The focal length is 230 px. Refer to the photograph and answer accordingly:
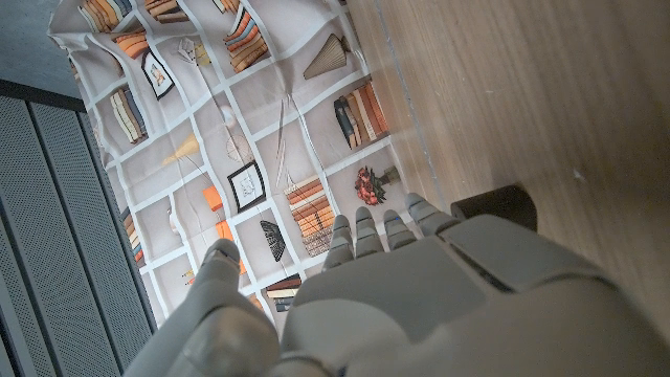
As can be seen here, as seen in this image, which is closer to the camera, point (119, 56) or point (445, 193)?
point (445, 193)

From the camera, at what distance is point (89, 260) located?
1.18 m

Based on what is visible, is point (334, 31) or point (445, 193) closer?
point (445, 193)

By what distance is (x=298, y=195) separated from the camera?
633 mm

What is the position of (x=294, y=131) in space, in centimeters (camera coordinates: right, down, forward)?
(-9.5, -15.8, 63.4)

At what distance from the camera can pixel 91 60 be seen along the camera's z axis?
75.0 centimetres

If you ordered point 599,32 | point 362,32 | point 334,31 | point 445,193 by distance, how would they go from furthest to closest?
point 334,31, point 362,32, point 445,193, point 599,32

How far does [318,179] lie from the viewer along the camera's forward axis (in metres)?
0.62

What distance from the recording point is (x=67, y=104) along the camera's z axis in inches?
52.13

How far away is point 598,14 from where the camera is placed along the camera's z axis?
3.02 inches

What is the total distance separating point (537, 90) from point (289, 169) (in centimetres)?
56.6

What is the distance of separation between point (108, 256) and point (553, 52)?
177.5 centimetres

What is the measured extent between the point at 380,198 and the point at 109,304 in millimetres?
1481

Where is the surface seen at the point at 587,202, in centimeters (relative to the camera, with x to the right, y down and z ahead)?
(11.4, 0.3, 10.3)

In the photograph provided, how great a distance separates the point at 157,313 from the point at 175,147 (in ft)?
1.57

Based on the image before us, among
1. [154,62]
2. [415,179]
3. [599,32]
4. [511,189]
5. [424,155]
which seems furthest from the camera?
[154,62]

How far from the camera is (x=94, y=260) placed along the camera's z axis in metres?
1.20

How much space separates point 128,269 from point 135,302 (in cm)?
17.3

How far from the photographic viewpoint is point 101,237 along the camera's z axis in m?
1.26

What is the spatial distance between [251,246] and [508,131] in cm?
64.2

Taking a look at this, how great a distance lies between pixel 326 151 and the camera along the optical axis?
2.021 ft

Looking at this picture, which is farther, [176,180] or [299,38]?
[176,180]

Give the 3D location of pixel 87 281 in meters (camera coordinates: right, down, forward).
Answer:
(-1.189, 0.390, 1.144)
